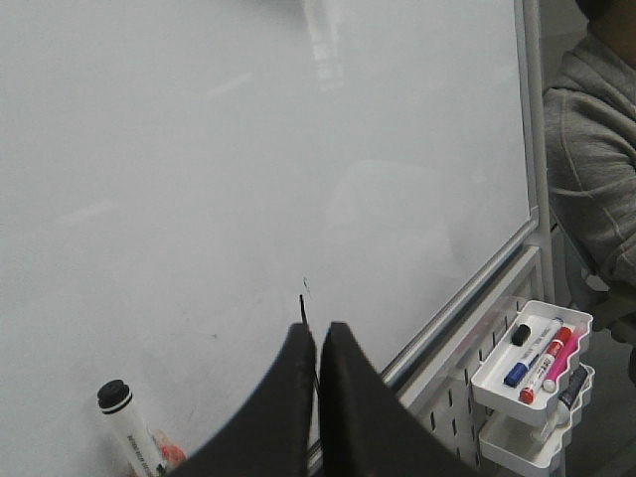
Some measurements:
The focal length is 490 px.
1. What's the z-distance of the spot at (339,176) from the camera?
approx. 366 mm
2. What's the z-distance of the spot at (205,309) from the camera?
approx. 286 mm
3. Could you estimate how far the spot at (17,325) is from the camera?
approx. 216 mm
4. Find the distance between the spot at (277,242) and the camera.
approx. 324 mm
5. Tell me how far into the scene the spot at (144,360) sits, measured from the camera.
approx. 261 mm
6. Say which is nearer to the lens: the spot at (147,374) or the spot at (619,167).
the spot at (147,374)
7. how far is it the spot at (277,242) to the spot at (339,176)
approx. 76 mm
